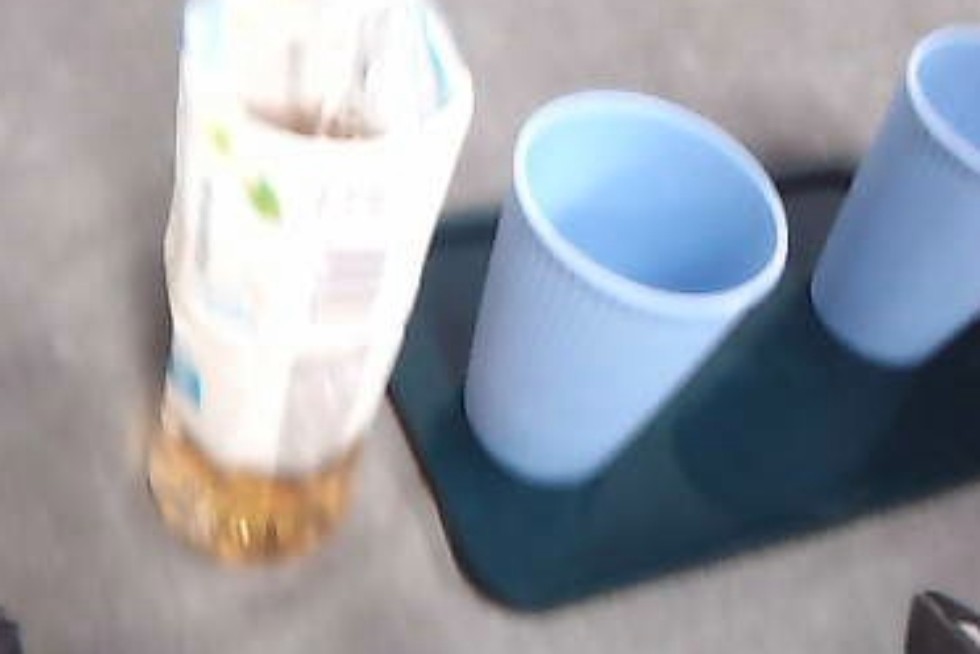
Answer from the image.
The physical length of the blue cup at pixel (644, 225) comes to roughly five inches.
In reality, the blue cup at pixel (644, 225) is three inches wide.
The bottle at pixel (322, 75) is at a depth of nine inches.
